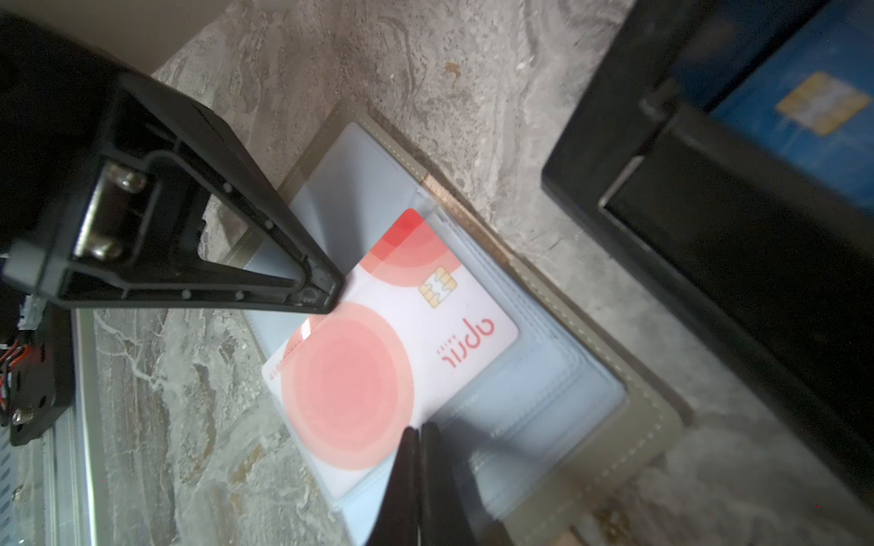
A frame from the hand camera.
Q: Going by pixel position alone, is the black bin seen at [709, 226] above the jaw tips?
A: yes
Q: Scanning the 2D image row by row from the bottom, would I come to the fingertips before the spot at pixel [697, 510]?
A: no
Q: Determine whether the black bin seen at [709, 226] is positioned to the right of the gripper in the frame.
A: yes
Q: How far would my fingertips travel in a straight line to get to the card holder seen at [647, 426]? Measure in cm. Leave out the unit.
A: 6.3
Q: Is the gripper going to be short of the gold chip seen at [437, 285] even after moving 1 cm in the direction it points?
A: yes
